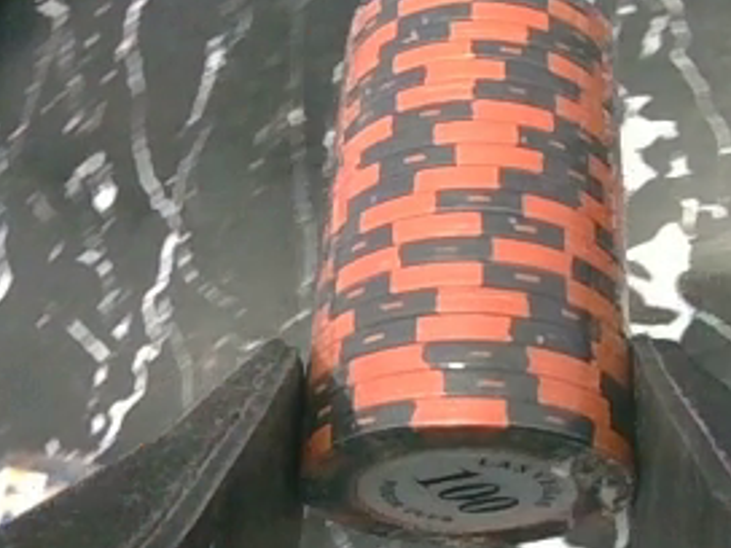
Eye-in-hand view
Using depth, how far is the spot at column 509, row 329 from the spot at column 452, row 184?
about 2.1 centimeters
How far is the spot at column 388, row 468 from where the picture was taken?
about 13.5 centimeters
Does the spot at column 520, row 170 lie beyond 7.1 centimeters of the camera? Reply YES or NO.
YES
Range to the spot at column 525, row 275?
about 13.6 centimeters
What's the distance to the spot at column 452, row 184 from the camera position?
about 14.2 centimeters
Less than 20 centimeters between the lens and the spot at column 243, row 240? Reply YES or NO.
NO
